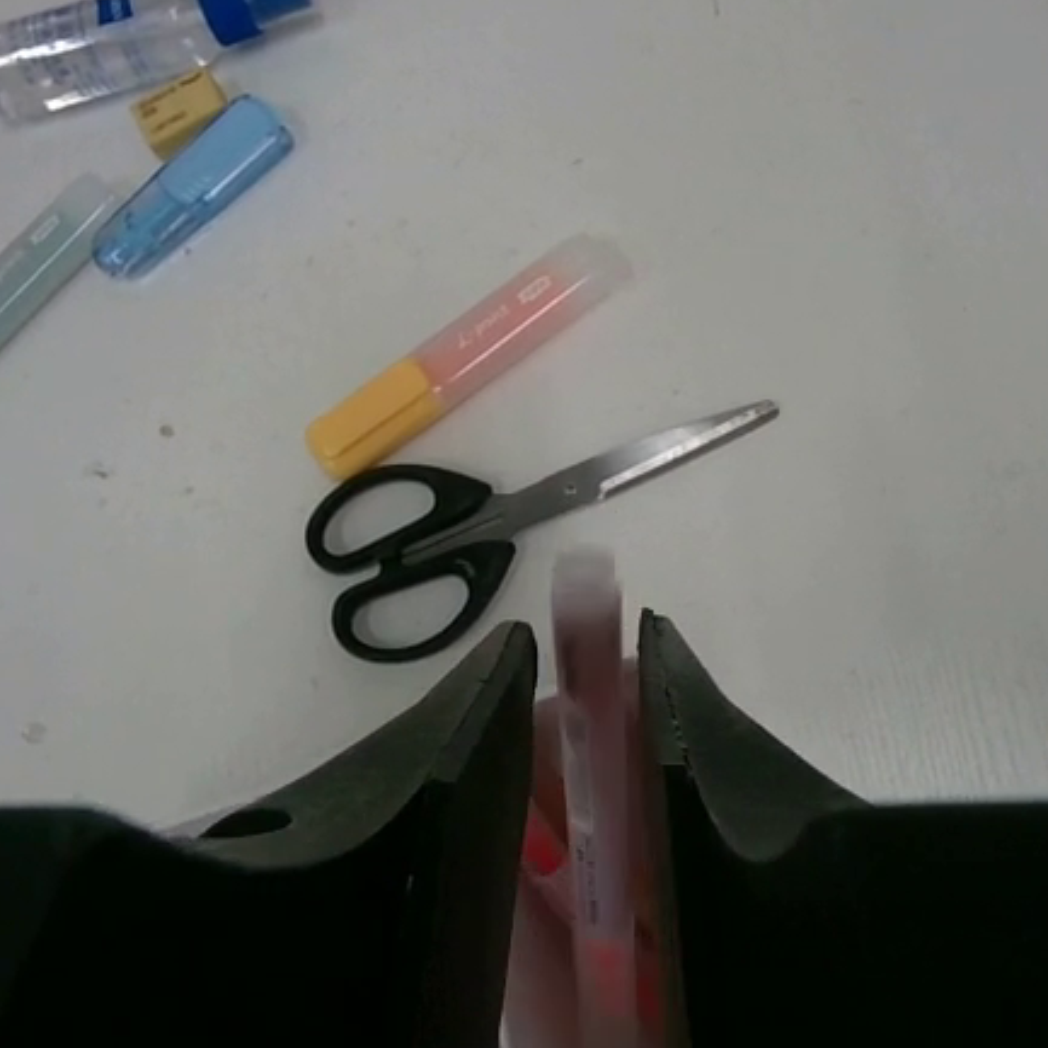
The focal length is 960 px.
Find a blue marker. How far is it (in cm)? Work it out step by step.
Location: (197, 185)
Endpoints: (102, 270), (275, 114)
Size in the image = √((275 − 102)² + (270 − 114)²) = 233 px
Real size ≈ 8.4 cm
Depth = focal length × real size ÷ size in the image = 960 × 8.4 ÷ 233 = 34.6 cm
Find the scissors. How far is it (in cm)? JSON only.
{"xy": [461, 538], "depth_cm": 30.6}
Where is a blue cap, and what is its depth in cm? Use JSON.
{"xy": [240, 3], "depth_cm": 35.0}
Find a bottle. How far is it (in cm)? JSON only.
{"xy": [127, 39], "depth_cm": 34.7}
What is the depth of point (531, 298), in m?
0.32
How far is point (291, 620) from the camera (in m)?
0.31
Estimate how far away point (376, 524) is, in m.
0.32
